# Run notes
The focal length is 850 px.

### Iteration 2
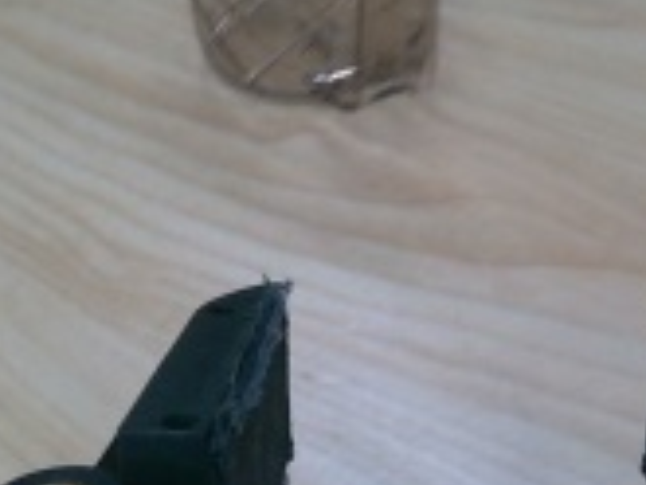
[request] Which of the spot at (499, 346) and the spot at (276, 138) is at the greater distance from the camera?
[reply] The spot at (276, 138)

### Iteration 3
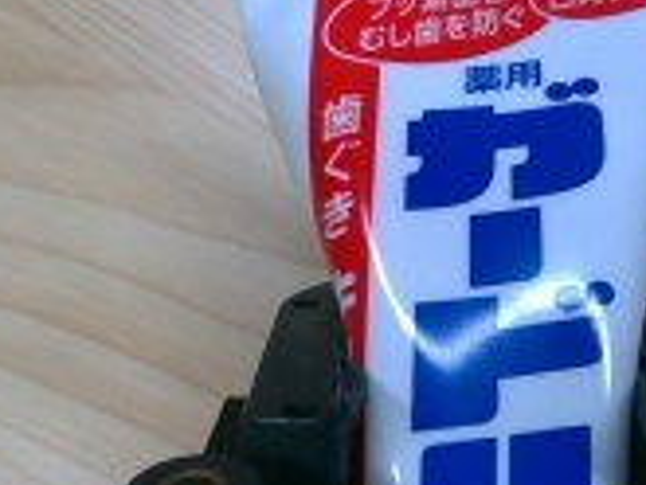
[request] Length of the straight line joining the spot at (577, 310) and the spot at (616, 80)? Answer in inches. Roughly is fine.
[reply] 1in
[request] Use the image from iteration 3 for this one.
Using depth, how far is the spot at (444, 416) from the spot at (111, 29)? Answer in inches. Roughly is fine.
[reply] 4in
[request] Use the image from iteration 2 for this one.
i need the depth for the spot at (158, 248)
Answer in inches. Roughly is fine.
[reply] 9in

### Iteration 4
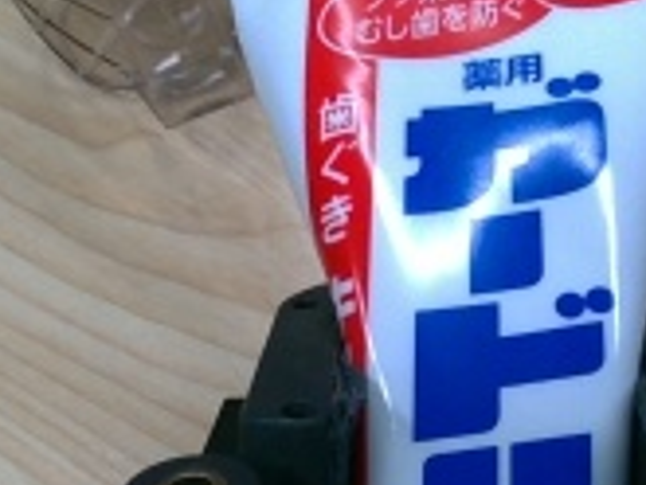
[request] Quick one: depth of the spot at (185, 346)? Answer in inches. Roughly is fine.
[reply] 8in
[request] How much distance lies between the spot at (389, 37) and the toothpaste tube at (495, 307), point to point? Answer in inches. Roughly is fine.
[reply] 1in
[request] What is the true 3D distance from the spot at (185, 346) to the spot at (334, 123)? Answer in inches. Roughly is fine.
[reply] 5in
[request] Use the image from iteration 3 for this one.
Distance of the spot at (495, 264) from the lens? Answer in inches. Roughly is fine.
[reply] 3in
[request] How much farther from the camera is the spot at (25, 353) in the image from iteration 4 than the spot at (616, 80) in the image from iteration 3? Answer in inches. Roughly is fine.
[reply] 5in
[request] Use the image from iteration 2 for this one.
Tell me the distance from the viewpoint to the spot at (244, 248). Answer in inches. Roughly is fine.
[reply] 8in
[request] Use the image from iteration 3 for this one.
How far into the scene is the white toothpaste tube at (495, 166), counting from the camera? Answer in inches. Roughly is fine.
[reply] 3in
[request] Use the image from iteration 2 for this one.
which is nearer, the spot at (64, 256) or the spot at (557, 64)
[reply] The spot at (64, 256)
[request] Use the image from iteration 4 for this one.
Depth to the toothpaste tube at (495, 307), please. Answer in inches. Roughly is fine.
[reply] 3in
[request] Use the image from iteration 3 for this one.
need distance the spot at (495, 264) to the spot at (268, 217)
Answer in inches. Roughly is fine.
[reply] 3in
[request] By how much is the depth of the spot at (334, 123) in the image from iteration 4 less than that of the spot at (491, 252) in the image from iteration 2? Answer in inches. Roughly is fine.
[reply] 5in
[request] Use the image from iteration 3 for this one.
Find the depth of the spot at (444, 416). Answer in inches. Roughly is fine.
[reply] 3in
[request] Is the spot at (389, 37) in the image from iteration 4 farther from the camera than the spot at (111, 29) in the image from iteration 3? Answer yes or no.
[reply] No
